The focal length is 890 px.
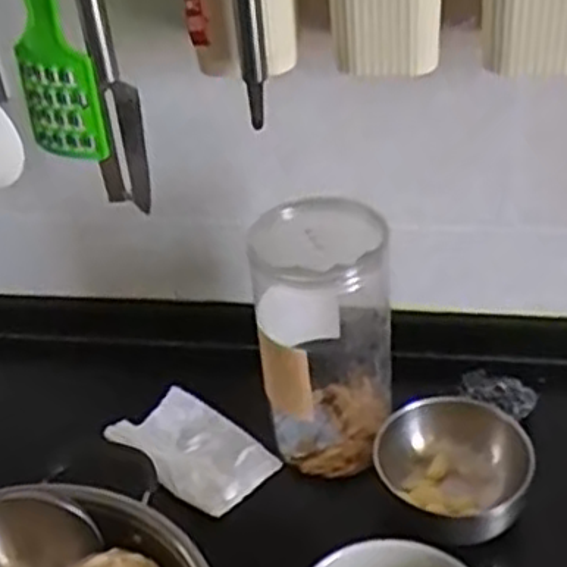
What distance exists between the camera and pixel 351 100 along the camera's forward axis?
633 mm

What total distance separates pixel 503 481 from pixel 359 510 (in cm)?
11.6

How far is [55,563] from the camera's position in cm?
61.1

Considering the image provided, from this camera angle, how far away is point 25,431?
0.909m

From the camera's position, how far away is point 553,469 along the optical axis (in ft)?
2.497

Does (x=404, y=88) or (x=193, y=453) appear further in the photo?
(x=193, y=453)

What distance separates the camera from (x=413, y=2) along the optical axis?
573 millimetres

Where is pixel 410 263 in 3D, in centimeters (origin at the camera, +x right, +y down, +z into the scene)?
(10.7, -1.7, 74.7)

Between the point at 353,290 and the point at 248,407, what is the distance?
0.838 ft

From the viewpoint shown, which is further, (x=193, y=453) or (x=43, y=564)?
(x=193, y=453)

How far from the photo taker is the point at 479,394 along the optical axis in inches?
27.49

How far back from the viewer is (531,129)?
66.5 cm

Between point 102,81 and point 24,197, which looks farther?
point 24,197

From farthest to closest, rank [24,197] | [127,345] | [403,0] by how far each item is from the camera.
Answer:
[127,345] > [24,197] > [403,0]

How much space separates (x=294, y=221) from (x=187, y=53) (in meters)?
0.157

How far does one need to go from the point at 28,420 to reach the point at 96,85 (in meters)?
0.442

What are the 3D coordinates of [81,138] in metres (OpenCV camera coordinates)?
(-0.143, -0.103, 0.634)

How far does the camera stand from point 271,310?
0.681 meters

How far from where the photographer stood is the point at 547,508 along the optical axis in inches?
30.02

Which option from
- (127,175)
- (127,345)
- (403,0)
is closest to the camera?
(403,0)

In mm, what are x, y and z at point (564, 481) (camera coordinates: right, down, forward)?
(239, 168, 754)

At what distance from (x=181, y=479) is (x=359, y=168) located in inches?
10.92

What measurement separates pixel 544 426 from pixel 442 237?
18.8cm
